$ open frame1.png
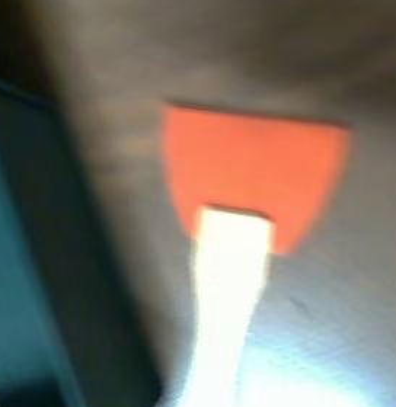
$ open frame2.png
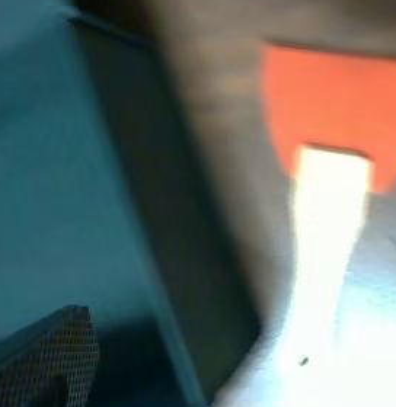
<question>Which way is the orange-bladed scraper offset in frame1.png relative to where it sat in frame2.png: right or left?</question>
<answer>left</answer>
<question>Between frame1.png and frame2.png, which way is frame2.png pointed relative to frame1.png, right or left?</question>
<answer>left</answer>
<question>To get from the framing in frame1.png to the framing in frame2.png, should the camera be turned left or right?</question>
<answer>left</answer>
